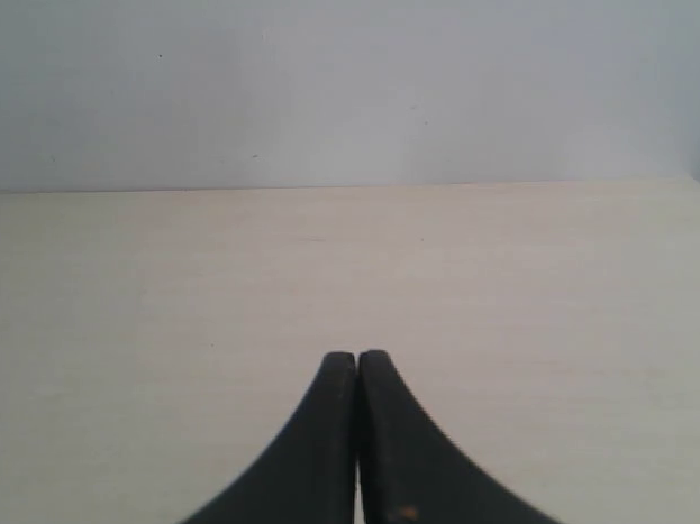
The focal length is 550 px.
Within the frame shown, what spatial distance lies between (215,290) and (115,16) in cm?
31.9

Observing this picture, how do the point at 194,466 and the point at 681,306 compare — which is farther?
the point at 681,306

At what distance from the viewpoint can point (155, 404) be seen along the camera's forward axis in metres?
0.388

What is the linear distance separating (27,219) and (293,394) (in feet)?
1.384

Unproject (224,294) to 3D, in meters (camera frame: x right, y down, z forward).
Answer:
(-0.112, 0.029, 0.497)

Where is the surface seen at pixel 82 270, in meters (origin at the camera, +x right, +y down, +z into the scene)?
(-0.256, 0.008, 0.534)

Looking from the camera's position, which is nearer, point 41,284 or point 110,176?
point 41,284

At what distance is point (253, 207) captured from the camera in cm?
64.5

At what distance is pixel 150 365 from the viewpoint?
421mm

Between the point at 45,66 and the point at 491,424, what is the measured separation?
587 millimetres

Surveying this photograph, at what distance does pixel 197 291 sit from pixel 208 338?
71mm

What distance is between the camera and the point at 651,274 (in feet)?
1.669

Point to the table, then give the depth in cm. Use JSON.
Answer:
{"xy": [161, 283], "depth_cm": 51.4}

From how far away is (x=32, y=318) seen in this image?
18.58 inches

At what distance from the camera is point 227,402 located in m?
0.388

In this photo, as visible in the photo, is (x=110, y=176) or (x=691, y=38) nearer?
(x=691, y=38)

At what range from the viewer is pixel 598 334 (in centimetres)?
44.0

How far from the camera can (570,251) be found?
1.791ft

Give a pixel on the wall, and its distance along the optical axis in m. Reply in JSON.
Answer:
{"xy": [353, 81], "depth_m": 0.614}
